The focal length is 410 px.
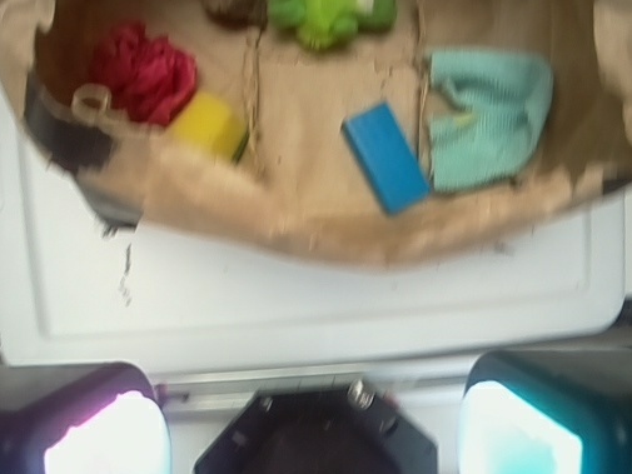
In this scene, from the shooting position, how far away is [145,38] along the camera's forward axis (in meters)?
0.230

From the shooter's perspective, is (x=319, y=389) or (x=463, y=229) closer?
(x=463, y=229)

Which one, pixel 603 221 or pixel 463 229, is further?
pixel 603 221

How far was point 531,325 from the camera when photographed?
27.8 centimetres

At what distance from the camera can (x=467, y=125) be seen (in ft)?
0.826

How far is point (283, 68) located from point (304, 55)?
0.015 metres

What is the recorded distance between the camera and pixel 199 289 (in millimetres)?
263

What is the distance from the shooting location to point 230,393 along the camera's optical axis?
0.266 metres

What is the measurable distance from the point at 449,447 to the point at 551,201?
0.677 feet

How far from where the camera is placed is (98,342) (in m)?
0.260

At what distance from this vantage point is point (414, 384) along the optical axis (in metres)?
0.273

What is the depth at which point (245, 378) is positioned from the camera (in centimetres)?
26.6

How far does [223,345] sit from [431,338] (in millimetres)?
136

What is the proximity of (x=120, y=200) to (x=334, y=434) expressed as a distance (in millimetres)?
191

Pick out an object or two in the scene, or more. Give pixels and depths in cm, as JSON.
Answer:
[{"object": "red paper", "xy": [144, 70], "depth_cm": 20.9}]

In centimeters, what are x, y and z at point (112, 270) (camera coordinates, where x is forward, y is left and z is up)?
(25.9, 13.2, -2.2)

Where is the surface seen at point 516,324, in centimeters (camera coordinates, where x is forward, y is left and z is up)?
(27.7, -13.5, -5.9)
